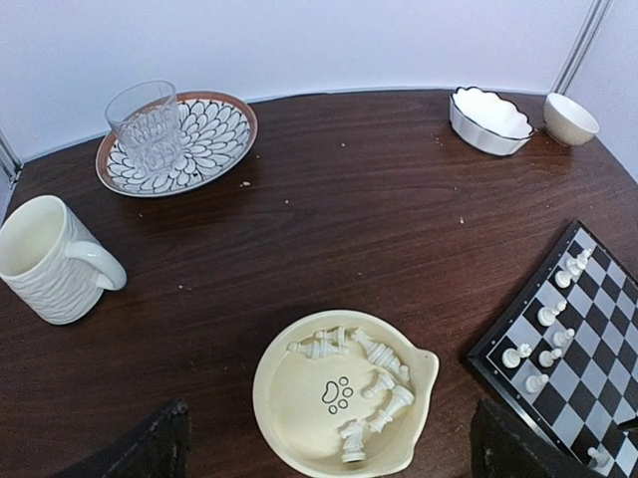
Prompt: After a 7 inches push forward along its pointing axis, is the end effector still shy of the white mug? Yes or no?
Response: No

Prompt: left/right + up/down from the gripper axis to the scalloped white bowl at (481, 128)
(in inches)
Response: 8.2 inches right; 2.7 inches up

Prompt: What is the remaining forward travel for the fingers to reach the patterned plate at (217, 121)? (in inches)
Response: 15.2 inches

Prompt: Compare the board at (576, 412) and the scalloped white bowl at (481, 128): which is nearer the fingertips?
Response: The board

